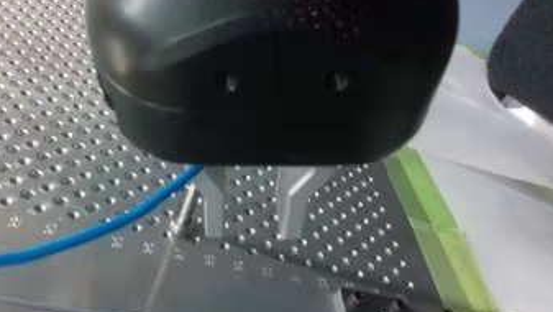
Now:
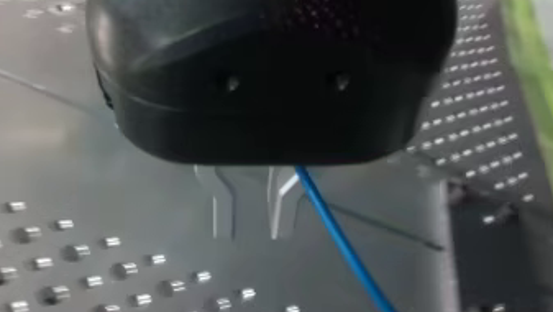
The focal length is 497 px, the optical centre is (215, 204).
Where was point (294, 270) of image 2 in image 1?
out of view
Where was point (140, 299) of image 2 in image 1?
out of view
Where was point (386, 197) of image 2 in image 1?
out of view
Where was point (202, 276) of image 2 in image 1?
out of view
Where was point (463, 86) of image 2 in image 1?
[341, 185]
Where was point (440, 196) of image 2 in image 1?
[339, 305]
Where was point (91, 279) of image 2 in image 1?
out of view
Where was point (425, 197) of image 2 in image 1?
[328, 308]
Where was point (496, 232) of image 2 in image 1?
out of view
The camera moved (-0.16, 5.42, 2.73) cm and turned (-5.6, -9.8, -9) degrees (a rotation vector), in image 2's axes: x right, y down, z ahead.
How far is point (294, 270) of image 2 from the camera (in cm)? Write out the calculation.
Match in image 1: out of view, so can't triangulate
Depth by eye ~ 22.3 cm
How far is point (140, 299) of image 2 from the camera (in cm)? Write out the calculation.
Match in image 1: out of view, so can't triangulate
Depth by eye ~ 19.3 cm
